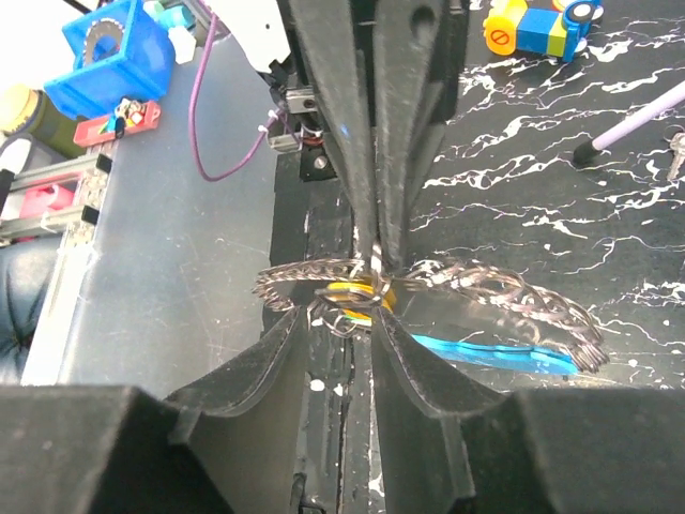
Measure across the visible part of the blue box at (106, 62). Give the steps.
Actual size ≈ 24.7 cm
Endpoints: (45, 89), (167, 37)
Size in the image = √((167 − 45)² + (89 − 37)²) = 133 px
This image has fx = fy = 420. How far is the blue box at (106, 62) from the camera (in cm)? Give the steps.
Depth = focal length × actual size ÷ size in the image = 420 × 24.7 ÷ 133 = 78.0 cm
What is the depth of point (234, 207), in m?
0.64
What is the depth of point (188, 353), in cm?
58.9
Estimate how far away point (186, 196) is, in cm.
69.4
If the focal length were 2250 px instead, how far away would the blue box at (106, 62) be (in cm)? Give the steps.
Depth = focal length × actual size ÷ size in the image = 2250 × 24.7 ÷ 133 = 417.9 cm
